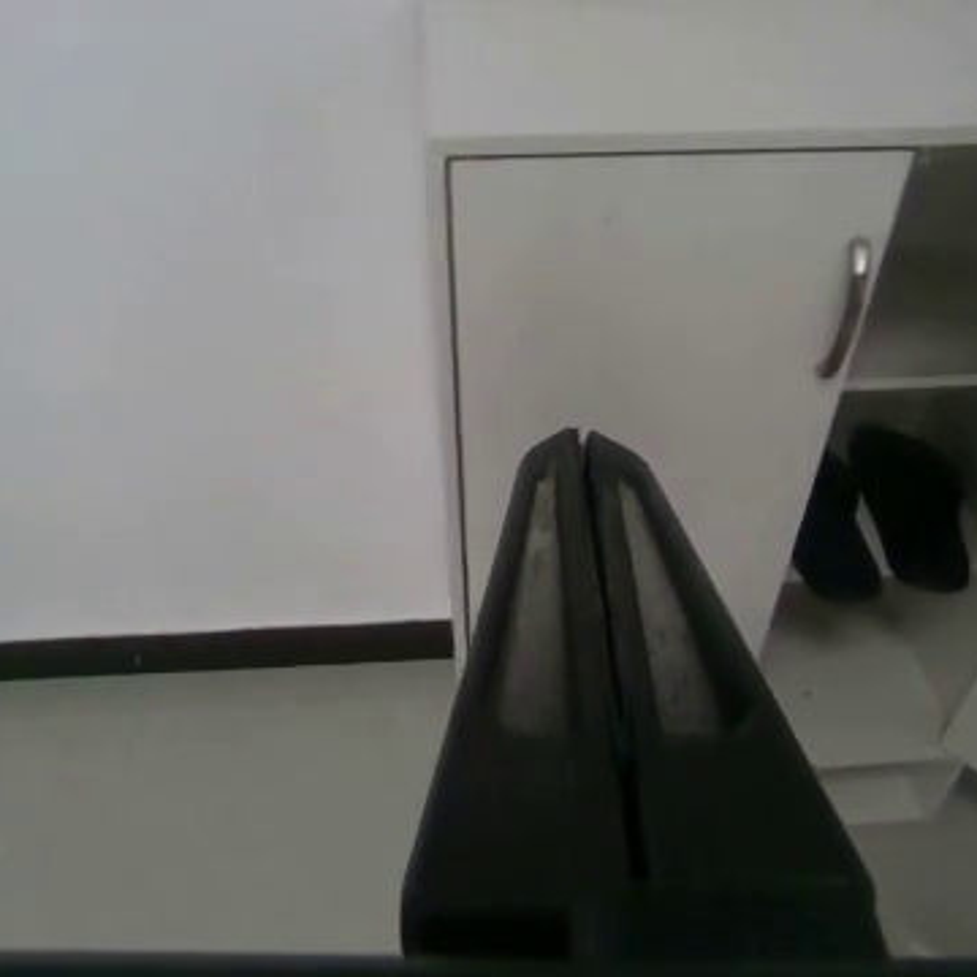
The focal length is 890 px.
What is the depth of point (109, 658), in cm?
102.2
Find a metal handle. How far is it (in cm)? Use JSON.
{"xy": [858, 248], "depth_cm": 46.8}
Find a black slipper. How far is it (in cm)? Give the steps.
Position in the image: (907, 476)
Endpoints: (875, 522), (961, 488)
Span in pixels = √((961 − 875)² + (522 − 488)²) = 92 px
True span ≈ 8.6 cm
Depth = focal length × true span / span in pixels = 890 × 8.6 / 92 = 83.2 cm
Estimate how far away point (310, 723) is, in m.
1.007
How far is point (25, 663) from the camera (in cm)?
101.9
